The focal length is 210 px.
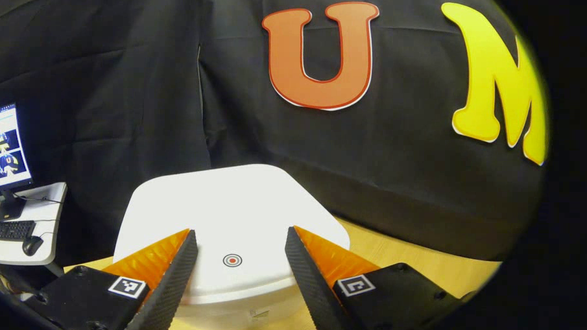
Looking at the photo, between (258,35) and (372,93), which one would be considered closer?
(372,93)

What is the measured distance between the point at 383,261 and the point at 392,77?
0.454 meters

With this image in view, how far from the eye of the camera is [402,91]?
1.113 ft

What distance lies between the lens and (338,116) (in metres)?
0.438

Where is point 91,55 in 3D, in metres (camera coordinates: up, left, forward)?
(0.397, 0.615, 0.323)

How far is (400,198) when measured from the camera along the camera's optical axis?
0.418 m

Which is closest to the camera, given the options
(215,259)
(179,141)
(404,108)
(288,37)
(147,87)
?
(215,259)

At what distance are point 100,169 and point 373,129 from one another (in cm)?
86.2

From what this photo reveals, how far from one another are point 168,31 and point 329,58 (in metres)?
0.536

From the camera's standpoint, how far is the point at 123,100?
473 mm

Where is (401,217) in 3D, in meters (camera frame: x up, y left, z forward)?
(-0.141, -0.262, 0.432)

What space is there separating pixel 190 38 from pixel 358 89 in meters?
0.571

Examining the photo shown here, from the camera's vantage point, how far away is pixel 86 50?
302 mm

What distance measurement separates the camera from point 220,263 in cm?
13.6

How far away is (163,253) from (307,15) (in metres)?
0.545

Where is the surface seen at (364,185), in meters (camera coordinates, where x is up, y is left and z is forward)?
(-0.053, -0.165, 0.461)

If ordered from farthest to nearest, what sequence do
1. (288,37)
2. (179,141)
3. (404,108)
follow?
(179,141) → (288,37) → (404,108)

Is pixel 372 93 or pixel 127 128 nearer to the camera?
pixel 372 93

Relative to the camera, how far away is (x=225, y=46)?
1.616 feet

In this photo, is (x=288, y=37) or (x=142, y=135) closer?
(x=288, y=37)

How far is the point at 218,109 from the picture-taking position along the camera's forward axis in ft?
2.063

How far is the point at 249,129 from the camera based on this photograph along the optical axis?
1.963ft

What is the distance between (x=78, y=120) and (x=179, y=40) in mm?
480
